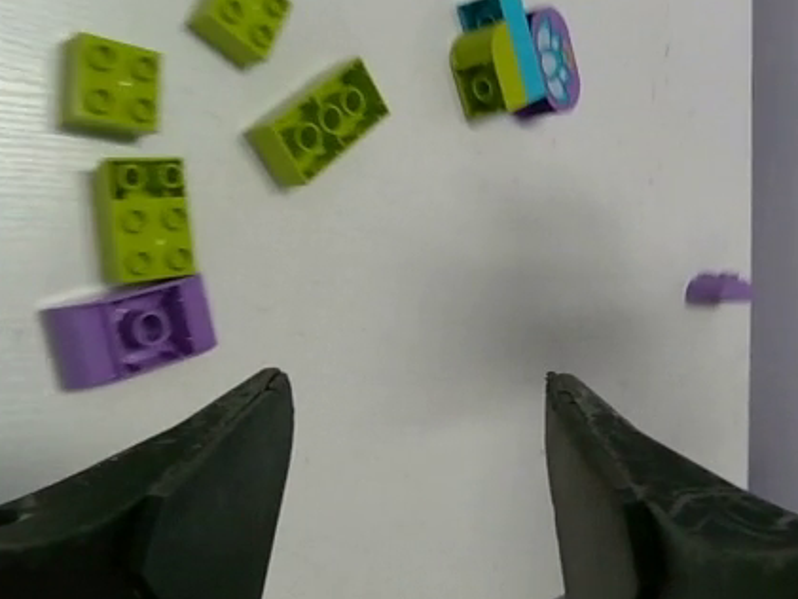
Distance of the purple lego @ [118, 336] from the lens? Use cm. ~28.3 cm
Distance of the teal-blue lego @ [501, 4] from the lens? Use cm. ~41.2 cm
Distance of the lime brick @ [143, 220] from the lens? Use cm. ~28.6 cm
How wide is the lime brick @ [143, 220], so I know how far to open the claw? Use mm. ~34 mm
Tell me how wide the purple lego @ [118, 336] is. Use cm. ~3.3 cm
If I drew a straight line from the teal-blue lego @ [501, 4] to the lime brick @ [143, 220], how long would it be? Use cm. ~23.6 cm
